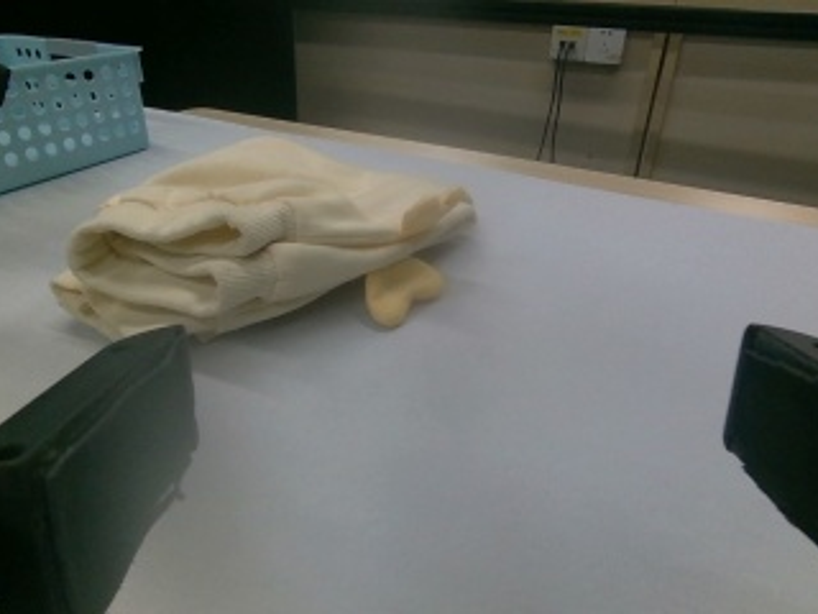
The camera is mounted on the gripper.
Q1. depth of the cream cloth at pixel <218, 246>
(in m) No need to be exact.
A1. 0.23 meters

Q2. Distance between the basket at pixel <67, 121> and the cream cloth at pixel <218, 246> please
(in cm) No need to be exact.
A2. 30 centimeters

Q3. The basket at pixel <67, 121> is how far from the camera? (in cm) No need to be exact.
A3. 43 centimeters

